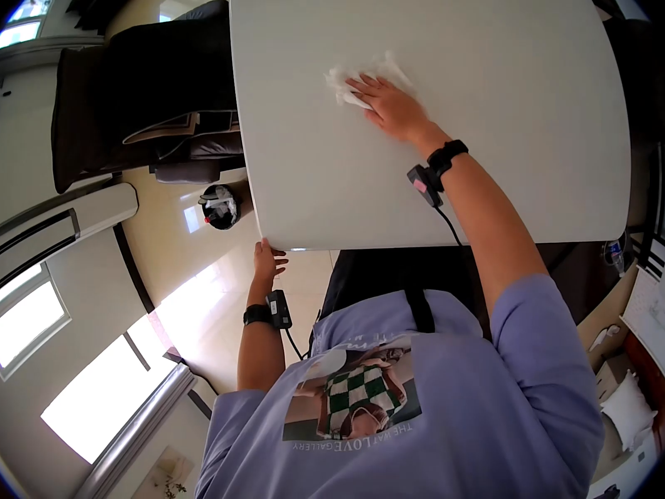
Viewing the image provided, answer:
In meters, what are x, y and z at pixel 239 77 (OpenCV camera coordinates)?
(-0.200, -0.371, 0.434)

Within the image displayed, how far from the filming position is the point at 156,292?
207.9cm

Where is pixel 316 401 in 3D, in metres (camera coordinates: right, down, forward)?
(-0.015, 0.148, 0.217)

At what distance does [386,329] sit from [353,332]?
0.178 ft

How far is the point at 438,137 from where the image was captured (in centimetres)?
33.1

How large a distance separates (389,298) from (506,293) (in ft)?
0.776

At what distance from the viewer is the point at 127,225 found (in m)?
1.775

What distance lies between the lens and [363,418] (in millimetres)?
184

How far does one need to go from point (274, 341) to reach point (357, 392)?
249mm

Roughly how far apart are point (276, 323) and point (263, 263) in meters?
0.148

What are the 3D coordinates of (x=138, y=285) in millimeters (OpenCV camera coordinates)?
(-1949, 370, 2007)

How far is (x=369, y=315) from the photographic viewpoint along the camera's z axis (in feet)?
1.334

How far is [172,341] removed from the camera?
236.7 centimetres

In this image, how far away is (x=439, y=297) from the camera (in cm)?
39.8

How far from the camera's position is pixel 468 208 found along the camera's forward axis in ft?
0.926

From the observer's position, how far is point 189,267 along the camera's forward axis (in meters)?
2.239
